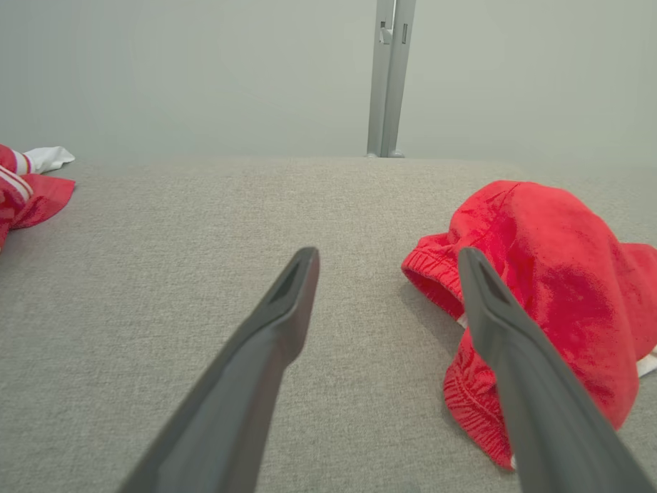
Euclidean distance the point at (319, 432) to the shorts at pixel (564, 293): 15cm
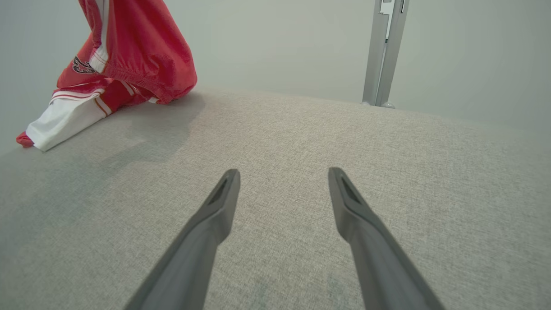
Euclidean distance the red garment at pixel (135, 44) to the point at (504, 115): 79cm
